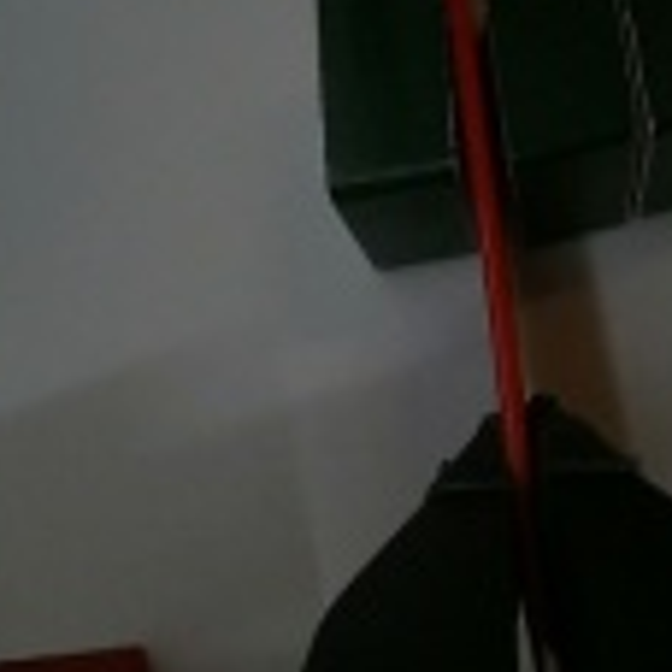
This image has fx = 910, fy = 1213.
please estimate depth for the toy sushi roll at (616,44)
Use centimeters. It's about 12.7 cm away.
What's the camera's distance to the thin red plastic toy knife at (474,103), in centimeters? That's 13.1 cm.
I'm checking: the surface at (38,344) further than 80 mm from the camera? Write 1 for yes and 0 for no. 1
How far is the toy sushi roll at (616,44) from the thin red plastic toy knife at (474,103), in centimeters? Estimated: 2.2 cm.
